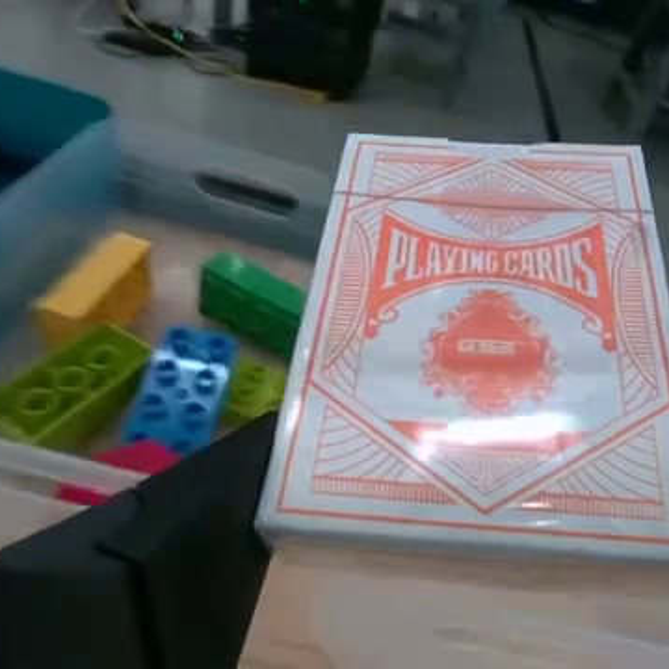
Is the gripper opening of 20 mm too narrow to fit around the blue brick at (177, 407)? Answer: yep
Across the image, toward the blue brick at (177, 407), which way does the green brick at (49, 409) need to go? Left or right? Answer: right
